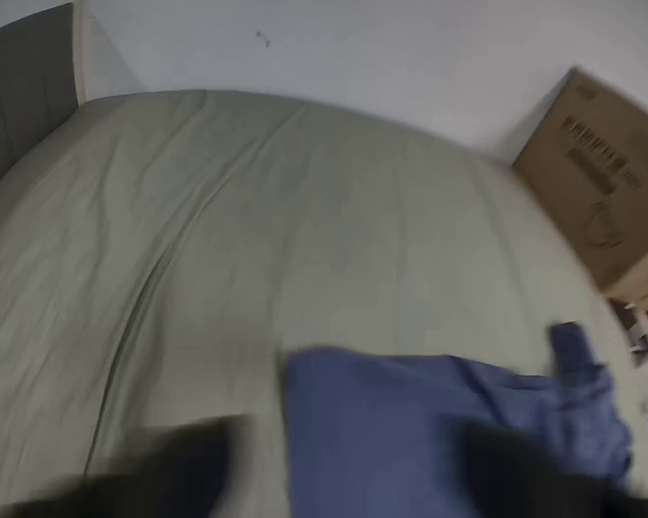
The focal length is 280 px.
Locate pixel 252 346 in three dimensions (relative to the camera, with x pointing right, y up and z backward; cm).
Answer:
(-6.1, -7.2, -22.5)

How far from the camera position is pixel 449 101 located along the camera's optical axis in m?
0.72

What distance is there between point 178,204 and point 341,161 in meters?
0.26

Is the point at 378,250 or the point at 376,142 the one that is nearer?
the point at 378,250

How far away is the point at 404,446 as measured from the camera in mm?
169

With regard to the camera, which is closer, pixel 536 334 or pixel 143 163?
pixel 536 334

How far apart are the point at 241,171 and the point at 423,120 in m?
0.64

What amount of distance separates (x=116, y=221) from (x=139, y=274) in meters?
0.10

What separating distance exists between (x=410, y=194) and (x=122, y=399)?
0.45m

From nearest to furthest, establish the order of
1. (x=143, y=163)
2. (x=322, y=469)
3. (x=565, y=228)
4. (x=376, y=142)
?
(x=322, y=469), (x=143, y=163), (x=376, y=142), (x=565, y=228)

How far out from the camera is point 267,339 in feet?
0.76

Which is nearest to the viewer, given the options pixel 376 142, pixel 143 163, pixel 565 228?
pixel 143 163

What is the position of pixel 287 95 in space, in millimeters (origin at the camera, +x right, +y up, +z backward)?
(-109, 464, -719)

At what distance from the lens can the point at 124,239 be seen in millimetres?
276

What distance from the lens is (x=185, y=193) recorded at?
13.43 inches

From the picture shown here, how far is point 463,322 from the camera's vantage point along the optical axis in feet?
0.92

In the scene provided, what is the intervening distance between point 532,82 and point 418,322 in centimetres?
91.1

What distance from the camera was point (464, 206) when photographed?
1.469ft

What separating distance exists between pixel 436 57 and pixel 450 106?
0.17m

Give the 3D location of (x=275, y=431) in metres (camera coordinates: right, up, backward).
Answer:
(-0.039, -0.127, -0.181)

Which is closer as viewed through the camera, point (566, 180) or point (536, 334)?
point (536, 334)

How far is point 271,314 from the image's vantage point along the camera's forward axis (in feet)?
0.81

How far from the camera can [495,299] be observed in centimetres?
31.5
